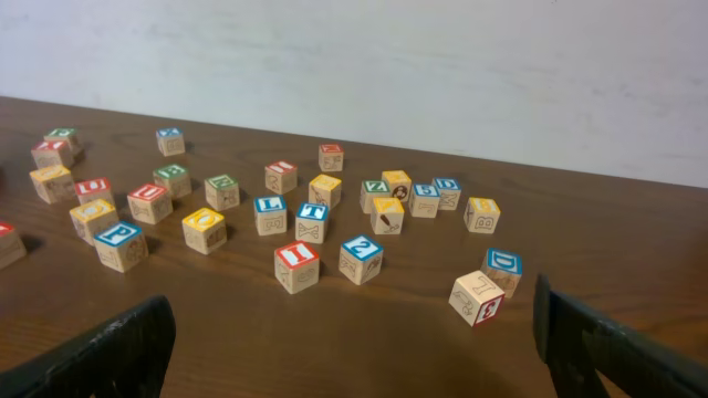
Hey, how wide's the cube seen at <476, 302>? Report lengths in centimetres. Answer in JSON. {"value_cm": 4.5}
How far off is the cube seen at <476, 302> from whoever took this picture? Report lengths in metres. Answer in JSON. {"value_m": 0.293}
